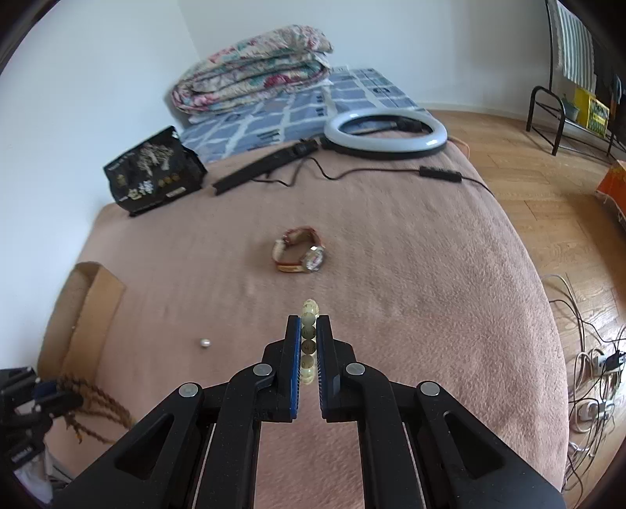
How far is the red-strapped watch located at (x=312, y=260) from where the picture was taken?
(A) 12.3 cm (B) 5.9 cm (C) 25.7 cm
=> (C)
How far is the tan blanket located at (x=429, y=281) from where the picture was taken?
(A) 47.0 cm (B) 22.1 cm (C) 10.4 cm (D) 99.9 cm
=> (B)
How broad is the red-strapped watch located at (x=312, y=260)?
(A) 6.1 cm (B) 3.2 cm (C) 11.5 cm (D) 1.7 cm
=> (A)
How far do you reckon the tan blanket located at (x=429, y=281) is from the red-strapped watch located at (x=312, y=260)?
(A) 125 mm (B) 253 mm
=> (A)
